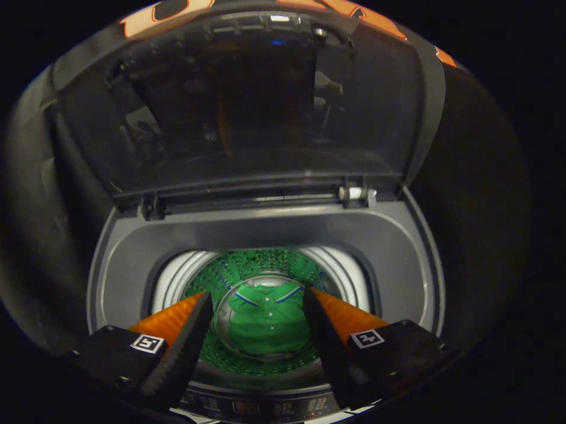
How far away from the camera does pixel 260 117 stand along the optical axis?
0.15m

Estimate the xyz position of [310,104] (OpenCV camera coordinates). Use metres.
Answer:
(0.027, -0.107, 0.143)

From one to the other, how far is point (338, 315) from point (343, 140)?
0.559ft

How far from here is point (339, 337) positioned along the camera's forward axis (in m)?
0.08

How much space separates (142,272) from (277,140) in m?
0.23

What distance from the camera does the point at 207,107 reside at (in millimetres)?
134

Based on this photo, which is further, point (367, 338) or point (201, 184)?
point (201, 184)

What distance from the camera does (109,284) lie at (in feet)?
0.40

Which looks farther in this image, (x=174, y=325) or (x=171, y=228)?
(x=171, y=228)

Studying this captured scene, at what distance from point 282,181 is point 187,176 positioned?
100 mm

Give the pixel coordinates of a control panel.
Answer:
(257, 406)

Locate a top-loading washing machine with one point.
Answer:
(263, 232)

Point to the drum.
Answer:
(251, 271)

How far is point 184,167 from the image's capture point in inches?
6.87

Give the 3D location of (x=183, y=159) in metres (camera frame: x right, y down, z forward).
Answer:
(-0.097, -0.062, 0.167)

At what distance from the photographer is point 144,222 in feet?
0.56

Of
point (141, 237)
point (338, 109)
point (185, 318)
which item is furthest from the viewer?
point (141, 237)

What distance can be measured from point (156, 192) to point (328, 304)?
215mm

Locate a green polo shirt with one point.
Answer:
(266,324)

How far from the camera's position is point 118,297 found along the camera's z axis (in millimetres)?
125

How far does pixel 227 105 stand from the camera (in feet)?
0.45
